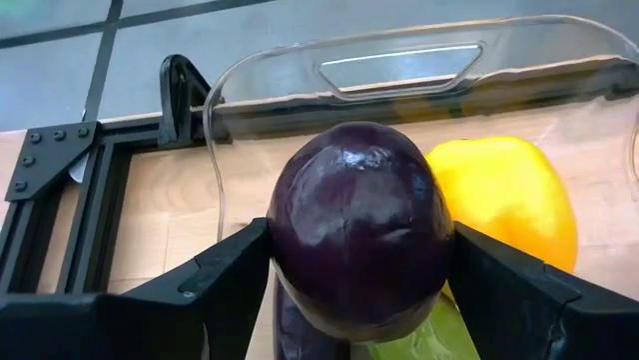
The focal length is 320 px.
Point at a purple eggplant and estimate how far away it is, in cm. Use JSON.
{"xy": [360, 223], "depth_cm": 8.4}
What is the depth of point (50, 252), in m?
0.246
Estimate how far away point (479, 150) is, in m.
0.155
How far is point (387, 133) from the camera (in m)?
0.101
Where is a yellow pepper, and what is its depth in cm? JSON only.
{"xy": [495, 174], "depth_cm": 14.6}
